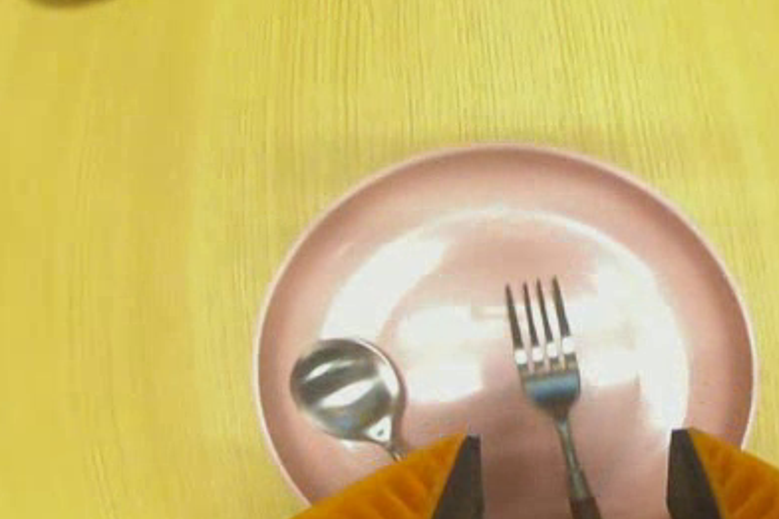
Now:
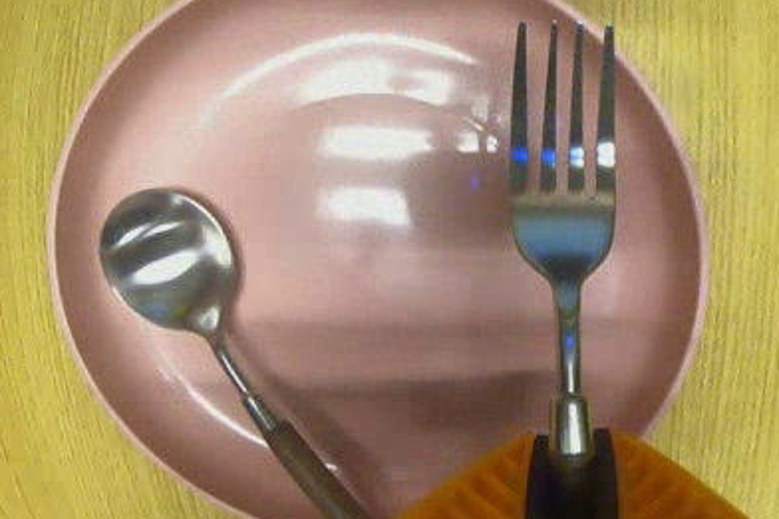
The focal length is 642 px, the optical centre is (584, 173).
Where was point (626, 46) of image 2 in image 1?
[665, 191]
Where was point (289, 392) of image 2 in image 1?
hidden
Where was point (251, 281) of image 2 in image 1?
[412, 398]
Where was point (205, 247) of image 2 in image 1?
[378, 376]
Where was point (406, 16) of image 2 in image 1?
[500, 193]
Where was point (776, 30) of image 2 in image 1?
[774, 157]
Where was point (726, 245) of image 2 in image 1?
[772, 326]
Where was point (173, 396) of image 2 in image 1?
hidden
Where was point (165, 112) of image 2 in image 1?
[329, 284]
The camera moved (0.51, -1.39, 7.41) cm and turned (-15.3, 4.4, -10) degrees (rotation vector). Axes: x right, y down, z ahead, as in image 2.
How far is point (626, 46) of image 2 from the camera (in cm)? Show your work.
Match in image 1: (665, 191)
Lens distortion: too large to triangulate
Depth: about 22.3 cm
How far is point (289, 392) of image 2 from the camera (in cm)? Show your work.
Match in image 1: hidden, so can't triangulate
Depth: about 18.2 cm
